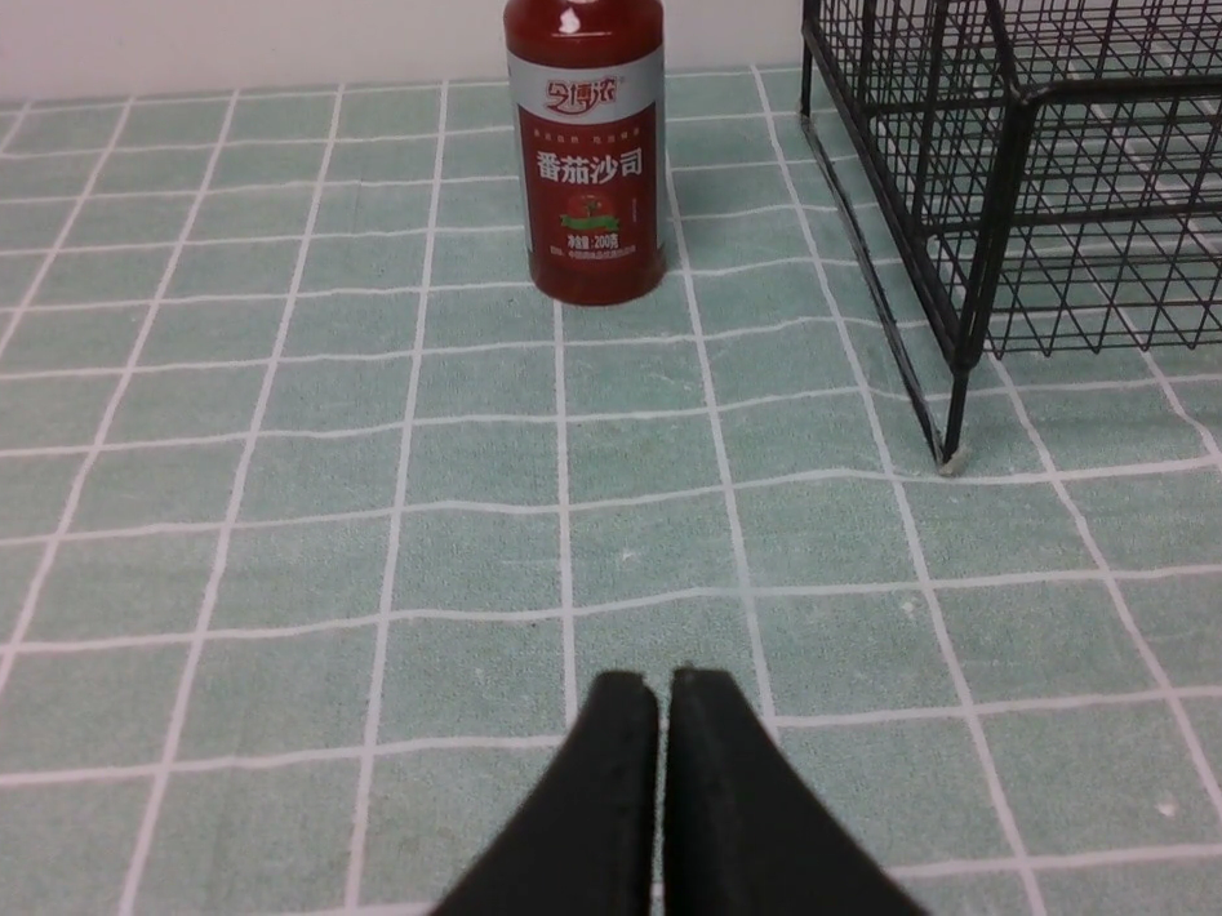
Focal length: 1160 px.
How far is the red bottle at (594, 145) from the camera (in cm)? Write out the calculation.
Physical size ≈ 4.7 cm
Edge pixels: (519, 147), (662, 144)
Size in pixels = √((662 − 519)² + (147 − 144)²) = 143 px
Depth = focal length × physical size ÷ size in pixels = 1160 × 4.7 ÷ 143 = 38.1 cm
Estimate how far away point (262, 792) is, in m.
0.267
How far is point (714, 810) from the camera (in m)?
0.087
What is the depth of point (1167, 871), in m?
0.248
